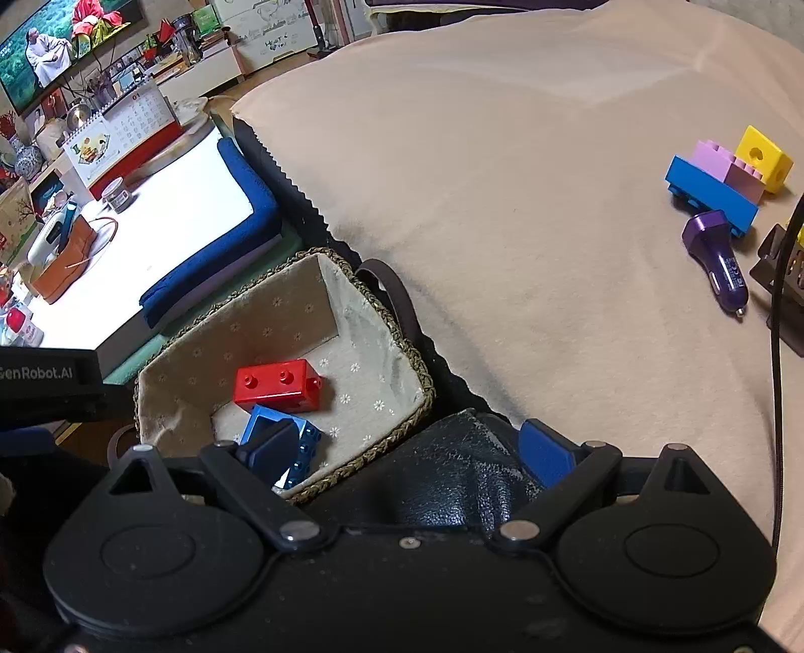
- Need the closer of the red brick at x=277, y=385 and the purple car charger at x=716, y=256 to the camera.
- the purple car charger
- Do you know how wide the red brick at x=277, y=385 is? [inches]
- 1.6 inches
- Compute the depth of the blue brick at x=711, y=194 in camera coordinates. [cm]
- 15.2 centimeters
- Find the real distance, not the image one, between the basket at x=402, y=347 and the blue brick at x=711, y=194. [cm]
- 22.0 centimeters
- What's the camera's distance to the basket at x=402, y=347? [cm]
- 24.7 centimeters
